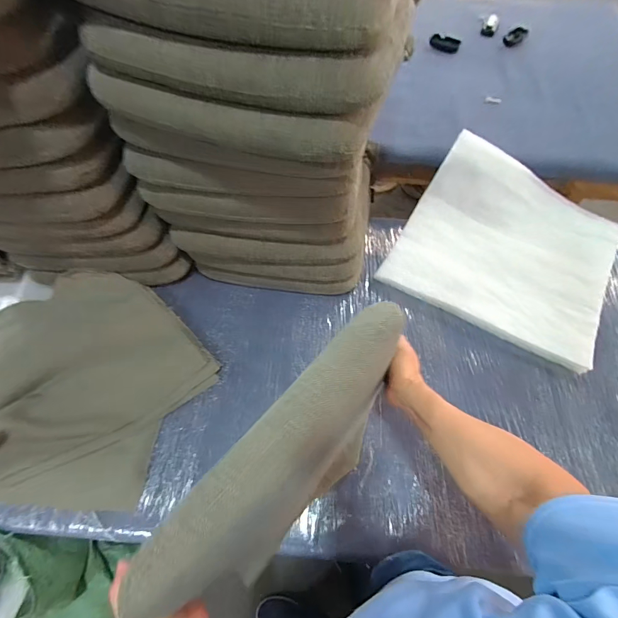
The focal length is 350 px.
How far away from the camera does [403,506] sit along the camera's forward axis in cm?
67.5

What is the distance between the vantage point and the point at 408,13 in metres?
0.634

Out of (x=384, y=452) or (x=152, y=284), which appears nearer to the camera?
(x=384, y=452)

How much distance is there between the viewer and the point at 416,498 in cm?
67.9

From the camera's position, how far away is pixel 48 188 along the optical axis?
28.56 inches

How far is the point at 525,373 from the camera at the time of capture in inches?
31.87

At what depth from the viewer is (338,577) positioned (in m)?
1.086

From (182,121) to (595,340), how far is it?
97.5cm

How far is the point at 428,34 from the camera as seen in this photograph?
4.360 ft

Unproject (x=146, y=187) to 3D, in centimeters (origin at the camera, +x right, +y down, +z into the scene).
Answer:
(-31.3, -23.2, 75.0)

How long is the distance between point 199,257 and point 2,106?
40.0 cm

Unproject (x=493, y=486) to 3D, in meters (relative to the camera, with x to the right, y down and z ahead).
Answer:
(0.216, 0.209, 0.380)

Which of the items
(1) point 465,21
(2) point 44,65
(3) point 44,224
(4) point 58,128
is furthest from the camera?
(1) point 465,21

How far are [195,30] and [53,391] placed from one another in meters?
0.731

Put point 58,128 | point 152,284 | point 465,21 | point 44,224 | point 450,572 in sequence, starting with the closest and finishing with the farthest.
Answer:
point 450,572
point 58,128
point 44,224
point 152,284
point 465,21

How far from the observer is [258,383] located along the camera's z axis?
2.764ft

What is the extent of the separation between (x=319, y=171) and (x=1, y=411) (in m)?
0.795

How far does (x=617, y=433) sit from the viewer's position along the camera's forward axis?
0.716 metres

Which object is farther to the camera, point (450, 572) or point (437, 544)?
point (437, 544)

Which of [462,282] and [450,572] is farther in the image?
[462,282]

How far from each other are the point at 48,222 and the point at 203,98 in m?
0.495

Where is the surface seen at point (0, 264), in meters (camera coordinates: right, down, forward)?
(-0.787, -0.107, 0.996)

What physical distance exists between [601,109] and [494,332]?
848 mm
